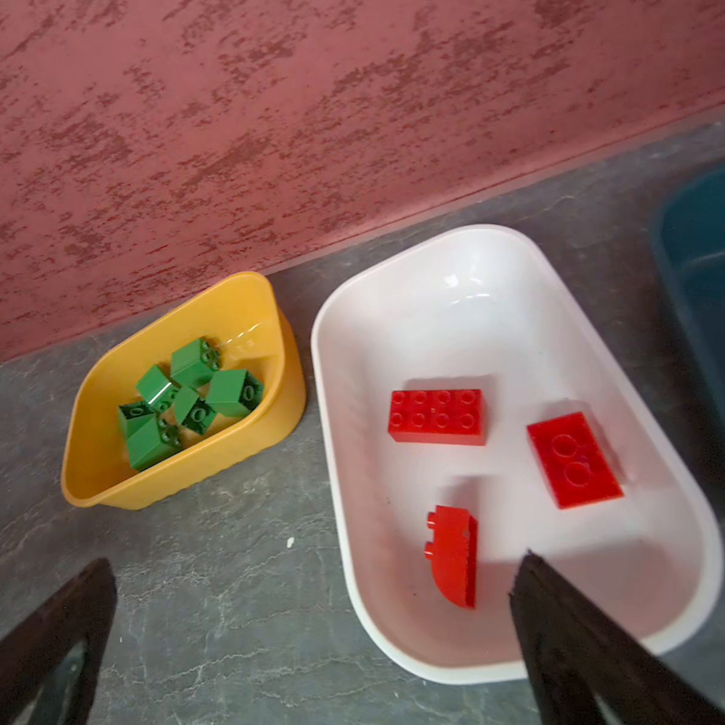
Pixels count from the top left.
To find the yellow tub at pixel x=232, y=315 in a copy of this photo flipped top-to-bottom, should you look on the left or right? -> Left.
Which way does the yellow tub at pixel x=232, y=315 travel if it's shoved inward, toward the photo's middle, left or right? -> Right.
